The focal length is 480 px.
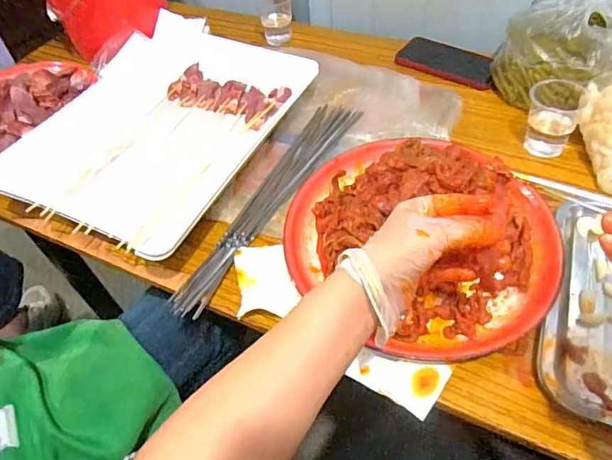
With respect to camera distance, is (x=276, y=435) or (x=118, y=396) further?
(x=118, y=396)

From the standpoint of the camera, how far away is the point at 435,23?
829mm

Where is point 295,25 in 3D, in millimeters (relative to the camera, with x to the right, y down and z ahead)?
(-20, -370, 854)

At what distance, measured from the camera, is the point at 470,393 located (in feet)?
1.481

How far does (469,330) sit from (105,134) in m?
0.516

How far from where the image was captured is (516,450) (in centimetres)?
44.7

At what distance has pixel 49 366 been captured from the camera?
662 millimetres

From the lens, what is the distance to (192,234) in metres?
0.594

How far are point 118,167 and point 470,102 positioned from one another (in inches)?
19.88

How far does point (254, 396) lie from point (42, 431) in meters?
0.394

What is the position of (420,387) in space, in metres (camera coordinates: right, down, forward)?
(0.105, 0.144, 0.454)

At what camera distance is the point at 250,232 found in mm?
581

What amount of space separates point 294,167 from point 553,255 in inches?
12.82

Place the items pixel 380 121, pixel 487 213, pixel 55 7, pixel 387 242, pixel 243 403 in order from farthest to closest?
pixel 55 7 > pixel 380 121 > pixel 487 213 > pixel 387 242 > pixel 243 403

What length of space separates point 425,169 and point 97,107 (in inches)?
18.03

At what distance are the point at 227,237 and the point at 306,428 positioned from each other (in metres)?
0.293

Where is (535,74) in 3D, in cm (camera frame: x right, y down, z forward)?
(30.8, -20.9, 63.6)

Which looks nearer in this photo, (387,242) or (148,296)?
(387,242)

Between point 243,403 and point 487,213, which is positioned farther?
point 487,213

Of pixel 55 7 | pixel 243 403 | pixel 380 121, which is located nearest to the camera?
pixel 243 403

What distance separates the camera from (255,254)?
1.844 feet

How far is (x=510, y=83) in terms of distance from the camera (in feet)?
2.224

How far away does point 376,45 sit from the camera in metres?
0.837
